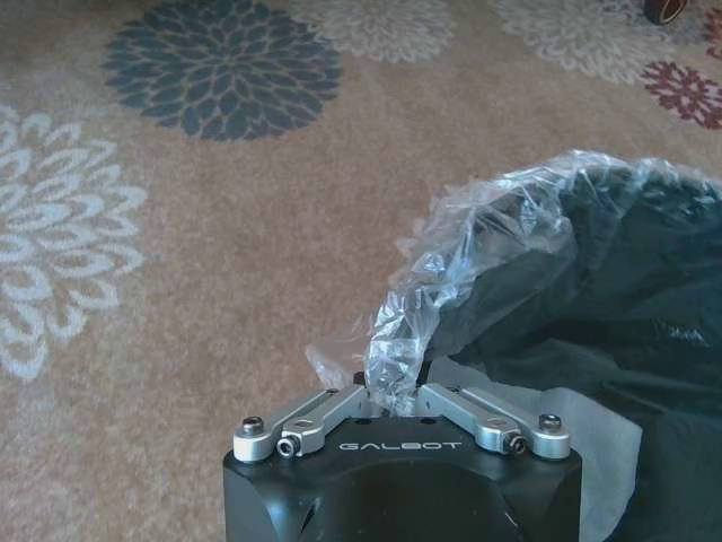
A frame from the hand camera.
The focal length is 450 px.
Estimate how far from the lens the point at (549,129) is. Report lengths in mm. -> about 779 millimetres
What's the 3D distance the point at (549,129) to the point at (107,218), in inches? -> about 28.0 inches
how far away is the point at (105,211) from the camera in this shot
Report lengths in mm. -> about 546 millimetres
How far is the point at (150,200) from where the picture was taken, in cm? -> about 56.5 centimetres
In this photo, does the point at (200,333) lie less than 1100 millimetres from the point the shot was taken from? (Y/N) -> Y
